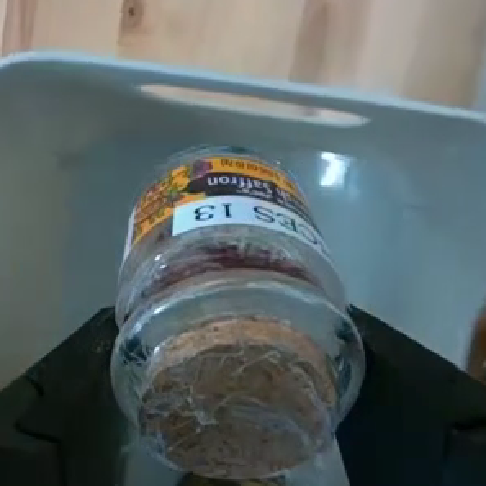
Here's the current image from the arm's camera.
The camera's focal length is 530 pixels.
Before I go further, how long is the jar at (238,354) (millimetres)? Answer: Around 58 mm
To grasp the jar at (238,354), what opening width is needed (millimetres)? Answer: Around 36 mm
